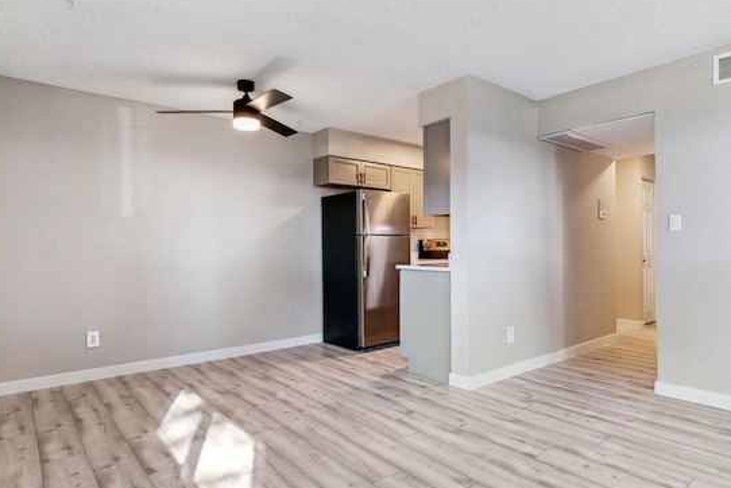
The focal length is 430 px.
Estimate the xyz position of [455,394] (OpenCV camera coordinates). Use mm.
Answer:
(672, 1133, 3241)

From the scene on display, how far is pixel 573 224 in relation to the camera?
4.41 m

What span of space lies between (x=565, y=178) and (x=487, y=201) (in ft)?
4.34

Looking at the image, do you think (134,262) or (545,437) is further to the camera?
(134,262)

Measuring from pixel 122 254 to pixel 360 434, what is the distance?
2673mm

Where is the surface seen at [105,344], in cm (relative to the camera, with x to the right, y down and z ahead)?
(-226, 87, 365)

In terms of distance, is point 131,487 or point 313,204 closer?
point 131,487

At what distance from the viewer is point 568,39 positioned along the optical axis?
2844 millimetres

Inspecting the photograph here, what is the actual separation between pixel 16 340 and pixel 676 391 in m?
4.96

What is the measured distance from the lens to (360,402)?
3.07 m

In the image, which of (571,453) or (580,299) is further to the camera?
(580,299)

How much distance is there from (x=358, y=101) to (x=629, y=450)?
130 inches

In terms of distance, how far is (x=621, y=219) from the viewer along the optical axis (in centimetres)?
599

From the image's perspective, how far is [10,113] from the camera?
10.6 ft

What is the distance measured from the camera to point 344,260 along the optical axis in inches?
189

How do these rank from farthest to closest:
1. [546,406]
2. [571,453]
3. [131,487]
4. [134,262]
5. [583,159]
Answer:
[583,159]
[134,262]
[546,406]
[571,453]
[131,487]

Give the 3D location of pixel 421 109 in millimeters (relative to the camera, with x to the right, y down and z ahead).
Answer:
(484, -1171, 3756)

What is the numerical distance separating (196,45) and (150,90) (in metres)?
1.07

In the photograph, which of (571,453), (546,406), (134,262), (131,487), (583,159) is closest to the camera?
(131,487)

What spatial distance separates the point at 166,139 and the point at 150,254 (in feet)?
3.59

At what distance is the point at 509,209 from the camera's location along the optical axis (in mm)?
3719

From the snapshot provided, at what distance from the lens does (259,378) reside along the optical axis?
12.0ft

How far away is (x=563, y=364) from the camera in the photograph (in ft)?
13.3
